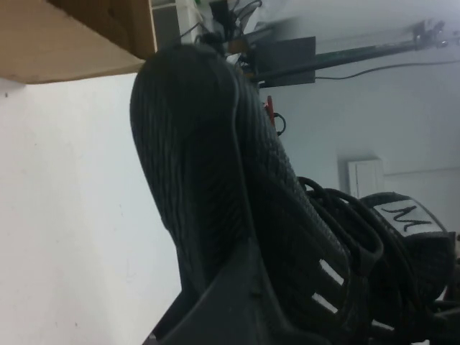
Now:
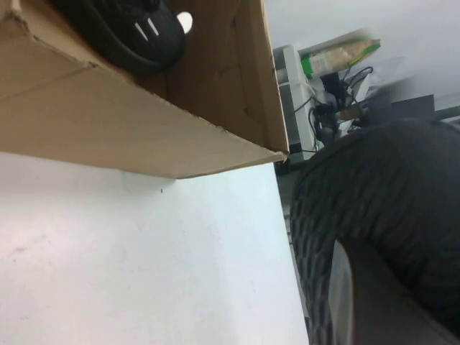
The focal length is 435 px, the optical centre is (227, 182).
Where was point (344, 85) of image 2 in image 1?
[233, 16]
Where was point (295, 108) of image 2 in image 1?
[181, 33]
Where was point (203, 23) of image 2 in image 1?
out of view
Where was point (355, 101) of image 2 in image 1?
[242, 34]
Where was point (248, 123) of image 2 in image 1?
[113, 25]
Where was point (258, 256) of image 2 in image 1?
[128, 179]
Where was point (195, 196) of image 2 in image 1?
[52, 107]
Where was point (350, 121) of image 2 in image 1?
[237, 55]
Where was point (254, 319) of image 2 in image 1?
[119, 242]
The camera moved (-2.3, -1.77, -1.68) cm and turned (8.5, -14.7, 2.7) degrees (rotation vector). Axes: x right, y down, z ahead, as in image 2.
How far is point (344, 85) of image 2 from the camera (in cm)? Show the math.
Same point in image 1: (233, 16)
Lens distortion: small
Without the rotation = (233, 16) rotated by (-8.5, 14.7, -2.7) degrees = (338, 80)
Parallax in x = 338 - 344 = -6 px, too small to triangulate
Depth ~ 168.9 cm
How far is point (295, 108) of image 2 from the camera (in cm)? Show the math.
Same point in image 1: (181, 33)
Lens distortion: small
Without the rotation = (181, 33) rotated by (-8.5, 14.7, -2.7) degrees = (288, 102)
Parallax in x = 288 - 295 = -7 px, too small to triangulate
Depth ~ 138.4 cm
